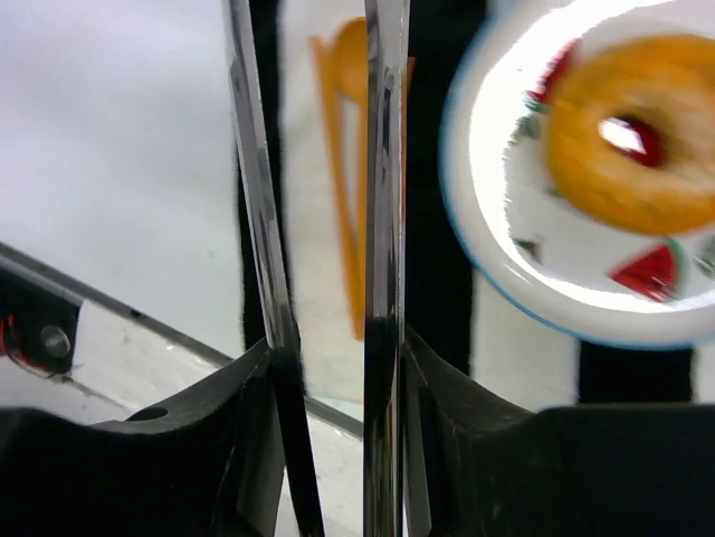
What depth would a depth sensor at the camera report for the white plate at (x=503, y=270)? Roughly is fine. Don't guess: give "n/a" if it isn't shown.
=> about 25 centimetres
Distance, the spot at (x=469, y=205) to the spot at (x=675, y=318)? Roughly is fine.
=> about 13 centimetres
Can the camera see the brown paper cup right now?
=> no
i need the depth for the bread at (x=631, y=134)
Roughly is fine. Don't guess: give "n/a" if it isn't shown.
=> about 20 centimetres
